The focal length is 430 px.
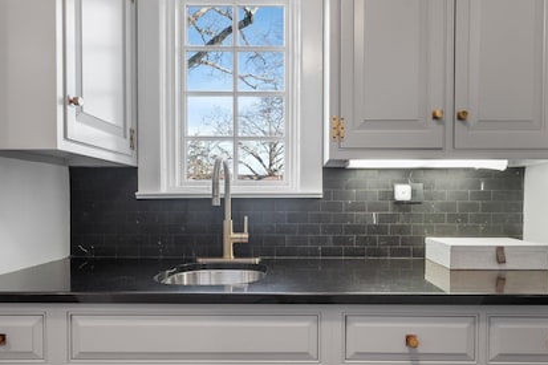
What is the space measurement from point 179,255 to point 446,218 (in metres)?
1.31

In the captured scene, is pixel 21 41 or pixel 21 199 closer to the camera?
pixel 21 41

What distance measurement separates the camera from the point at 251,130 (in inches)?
86.0

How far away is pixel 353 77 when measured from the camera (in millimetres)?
1660

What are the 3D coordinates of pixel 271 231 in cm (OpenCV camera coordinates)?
(-1, 24, 207)

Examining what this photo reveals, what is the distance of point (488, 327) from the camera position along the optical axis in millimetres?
1281

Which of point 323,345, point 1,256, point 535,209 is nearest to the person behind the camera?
point 323,345

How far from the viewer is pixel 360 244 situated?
6.70 feet

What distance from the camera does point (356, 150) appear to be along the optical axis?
1670 mm

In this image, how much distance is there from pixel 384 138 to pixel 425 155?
0.18 metres

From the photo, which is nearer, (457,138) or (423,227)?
(457,138)

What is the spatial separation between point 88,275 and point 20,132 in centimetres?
57

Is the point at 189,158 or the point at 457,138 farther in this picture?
the point at 189,158

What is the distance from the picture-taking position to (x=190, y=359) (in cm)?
133

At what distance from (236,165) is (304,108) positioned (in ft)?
1.46

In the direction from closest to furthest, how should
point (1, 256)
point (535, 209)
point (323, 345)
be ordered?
point (323, 345) < point (1, 256) < point (535, 209)

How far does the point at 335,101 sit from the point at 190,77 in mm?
865

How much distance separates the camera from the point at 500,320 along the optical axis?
4.20 feet

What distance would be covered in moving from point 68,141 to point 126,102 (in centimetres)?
54

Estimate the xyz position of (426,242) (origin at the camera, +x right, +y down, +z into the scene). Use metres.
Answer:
(0.72, 0.28, 1.96)

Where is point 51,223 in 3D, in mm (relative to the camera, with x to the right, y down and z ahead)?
(-987, 187, 1949)

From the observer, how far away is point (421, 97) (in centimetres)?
165

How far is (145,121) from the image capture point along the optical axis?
2103 millimetres
